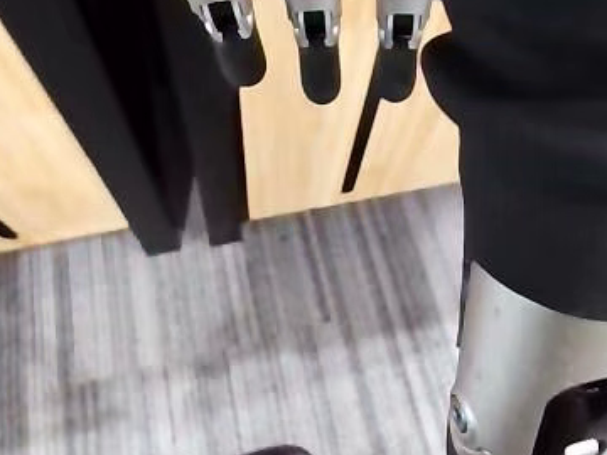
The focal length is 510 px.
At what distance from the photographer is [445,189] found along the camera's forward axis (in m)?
0.787

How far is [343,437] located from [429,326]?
185 millimetres

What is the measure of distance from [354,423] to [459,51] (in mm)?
637

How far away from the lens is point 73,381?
0.665 meters

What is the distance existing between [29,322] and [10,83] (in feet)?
1.312

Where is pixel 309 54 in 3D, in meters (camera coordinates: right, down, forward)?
(0.002, -0.058, 0.173)

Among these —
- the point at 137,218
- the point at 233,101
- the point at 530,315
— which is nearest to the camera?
the point at 530,315

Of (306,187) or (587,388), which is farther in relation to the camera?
(306,187)

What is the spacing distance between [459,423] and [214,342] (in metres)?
0.586

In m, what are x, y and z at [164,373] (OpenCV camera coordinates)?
(-0.169, 0.181, 0.667)

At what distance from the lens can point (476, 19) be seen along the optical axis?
6.3 centimetres

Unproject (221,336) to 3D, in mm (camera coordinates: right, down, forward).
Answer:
(-103, 141, 685)

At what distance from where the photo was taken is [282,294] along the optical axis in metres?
0.709

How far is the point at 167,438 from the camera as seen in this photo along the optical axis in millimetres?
637

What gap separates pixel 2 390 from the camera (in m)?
0.661

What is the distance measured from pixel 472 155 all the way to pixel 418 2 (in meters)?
0.078

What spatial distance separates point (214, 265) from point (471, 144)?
665 millimetres

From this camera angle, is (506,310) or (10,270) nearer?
(506,310)

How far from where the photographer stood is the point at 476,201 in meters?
0.086

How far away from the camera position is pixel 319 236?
29.34 inches

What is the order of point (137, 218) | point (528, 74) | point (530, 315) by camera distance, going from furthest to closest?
point (137, 218), point (530, 315), point (528, 74)

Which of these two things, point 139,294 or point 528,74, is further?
point 139,294

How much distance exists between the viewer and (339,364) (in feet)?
2.208
